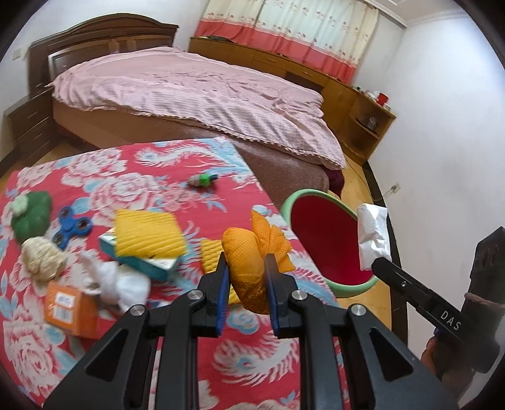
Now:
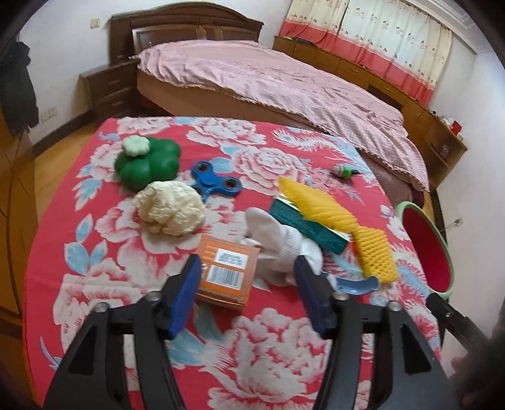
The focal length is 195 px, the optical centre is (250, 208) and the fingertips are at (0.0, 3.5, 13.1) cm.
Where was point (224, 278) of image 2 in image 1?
[61, 315]
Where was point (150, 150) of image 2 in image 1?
[28, 207]
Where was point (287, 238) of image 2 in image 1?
[102, 276]
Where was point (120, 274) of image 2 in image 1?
[27, 316]
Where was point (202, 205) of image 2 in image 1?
[59, 251]
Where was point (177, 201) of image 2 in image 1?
[38, 254]
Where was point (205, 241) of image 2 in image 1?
[51, 286]
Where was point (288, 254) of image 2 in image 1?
[106, 290]
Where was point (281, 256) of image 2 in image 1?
[103, 292]
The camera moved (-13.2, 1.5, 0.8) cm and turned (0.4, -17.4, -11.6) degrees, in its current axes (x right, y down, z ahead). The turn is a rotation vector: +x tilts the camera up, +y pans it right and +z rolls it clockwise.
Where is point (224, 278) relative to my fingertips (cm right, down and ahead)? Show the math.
Match in image 1: (61, 315)
Lens distortion: too large to triangulate
Depth by eye ≈ 12.1 cm
Right of the camera ≈ -1.7 cm
Down from the camera ≈ 4.6 cm
From the fingertips = (right, down, depth) − fingertips = (-1.7, 4.6, 12.1) − (0.0, 3.5, 13.1) = (-1.7, 1.1, -1.0) cm
Between the fingers? yes
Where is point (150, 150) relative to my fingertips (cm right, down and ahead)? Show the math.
Match in image 1: (28, 207)
Lens distortion: too large to triangulate
Depth by eye ≈ 21.9 cm
Right of the camera ≈ -12.9 cm
Down from the camera ≈ -7.5 cm
From the fingertips = (right, down, depth) − fingertips = (-12.9, -7.5, 21.9) − (0.0, 3.5, 13.1) = (-12.9, -11.0, 8.8) cm
Between the fingers? no
